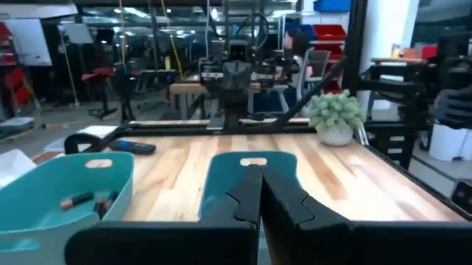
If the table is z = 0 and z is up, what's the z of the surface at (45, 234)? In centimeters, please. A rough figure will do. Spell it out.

Eight centimetres

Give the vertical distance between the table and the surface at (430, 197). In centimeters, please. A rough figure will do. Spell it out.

Zero centimetres

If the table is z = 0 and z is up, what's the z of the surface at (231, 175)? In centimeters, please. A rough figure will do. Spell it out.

Four centimetres

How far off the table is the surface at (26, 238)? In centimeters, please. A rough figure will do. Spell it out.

Seven centimetres

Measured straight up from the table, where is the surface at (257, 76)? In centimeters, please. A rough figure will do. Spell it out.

Nineteen centimetres

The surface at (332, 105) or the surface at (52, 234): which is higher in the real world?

The surface at (332, 105)

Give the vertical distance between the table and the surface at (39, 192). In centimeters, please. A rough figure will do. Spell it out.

Five centimetres

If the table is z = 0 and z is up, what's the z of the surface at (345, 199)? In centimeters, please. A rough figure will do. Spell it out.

Zero centimetres

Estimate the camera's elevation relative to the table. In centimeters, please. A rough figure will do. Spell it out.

Twenty-five centimetres

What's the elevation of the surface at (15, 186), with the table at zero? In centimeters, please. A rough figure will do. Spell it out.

Eight centimetres

